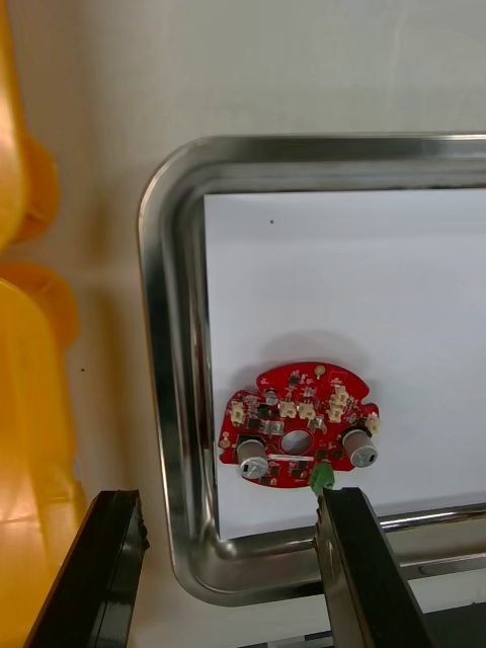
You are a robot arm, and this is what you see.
What distance separates the round red circuit board at [298, 425] from the camera? Round it.
23 cm
What's the actual width across the round red circuit board at [298, 425]? Round it.
9 cm
